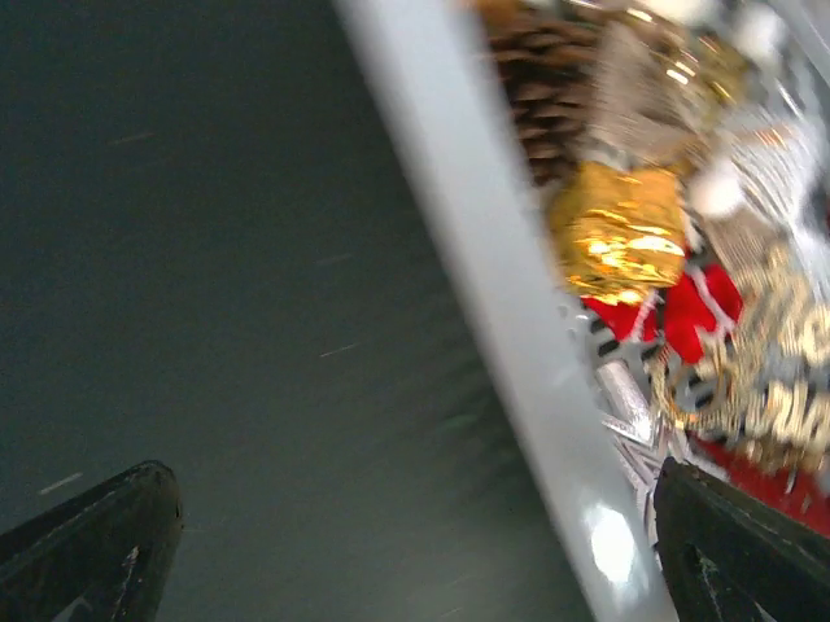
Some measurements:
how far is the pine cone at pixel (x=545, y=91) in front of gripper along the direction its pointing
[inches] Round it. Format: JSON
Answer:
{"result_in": 5}
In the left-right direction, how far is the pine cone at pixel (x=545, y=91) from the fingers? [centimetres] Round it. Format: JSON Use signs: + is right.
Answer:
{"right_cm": 4}
